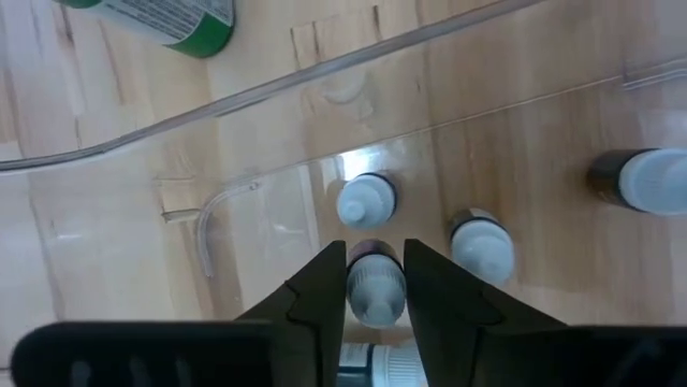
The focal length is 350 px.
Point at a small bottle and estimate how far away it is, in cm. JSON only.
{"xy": [636, 176], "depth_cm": 9.7}
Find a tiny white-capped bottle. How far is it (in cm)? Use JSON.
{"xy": [366, 202], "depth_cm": 10.5}
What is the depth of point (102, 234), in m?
0.19
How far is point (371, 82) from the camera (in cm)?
14.4
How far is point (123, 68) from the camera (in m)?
0.17
